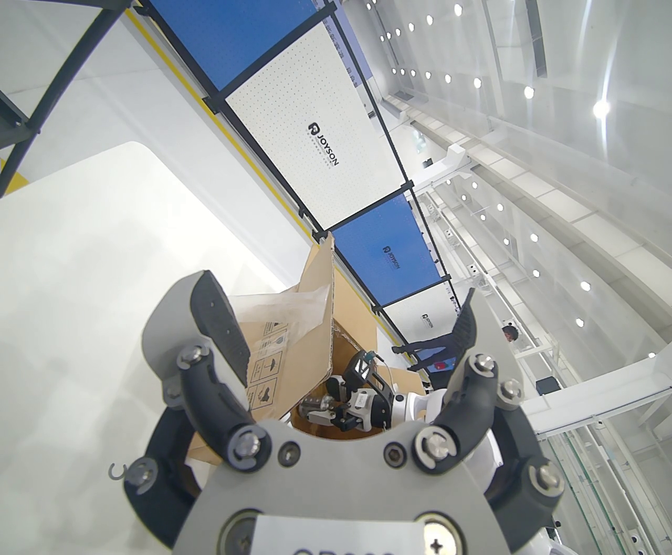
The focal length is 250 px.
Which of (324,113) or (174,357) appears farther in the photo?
(324,113)

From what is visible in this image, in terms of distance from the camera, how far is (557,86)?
3.761 m

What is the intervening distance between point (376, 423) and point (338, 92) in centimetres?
235.5

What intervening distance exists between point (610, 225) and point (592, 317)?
187.8 centimetres

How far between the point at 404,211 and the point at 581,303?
16.128ft

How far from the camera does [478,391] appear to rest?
7.4cm

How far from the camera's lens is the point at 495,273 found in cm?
664.2

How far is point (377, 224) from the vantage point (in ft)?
9.101

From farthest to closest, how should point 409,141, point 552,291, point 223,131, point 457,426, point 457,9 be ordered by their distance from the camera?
point 409,141
point 552,291
point 457,9
point 223,131
point 457,426

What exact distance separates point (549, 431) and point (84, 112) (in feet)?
23.784

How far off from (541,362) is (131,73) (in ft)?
25.798

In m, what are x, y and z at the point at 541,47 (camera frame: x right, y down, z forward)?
(3.196, -3.720, 3.590)

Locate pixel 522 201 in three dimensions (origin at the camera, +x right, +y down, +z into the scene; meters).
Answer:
(3.998, -1.720, 5.427)

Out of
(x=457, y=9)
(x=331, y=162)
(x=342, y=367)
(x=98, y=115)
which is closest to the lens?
(x=342, y=367)

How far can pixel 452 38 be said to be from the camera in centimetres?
510.5

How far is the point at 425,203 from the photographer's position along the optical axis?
23.374ft

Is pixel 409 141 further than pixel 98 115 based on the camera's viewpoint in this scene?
Yes

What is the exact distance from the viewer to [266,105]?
6.687 feet

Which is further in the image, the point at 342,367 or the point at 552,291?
the point at 552,291

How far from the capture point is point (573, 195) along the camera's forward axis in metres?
4.518

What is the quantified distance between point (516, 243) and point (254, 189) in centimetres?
658.7

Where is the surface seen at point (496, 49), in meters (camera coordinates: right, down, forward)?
(2.869, -4.285, 4.323)

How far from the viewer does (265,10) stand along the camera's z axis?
1.635 metres
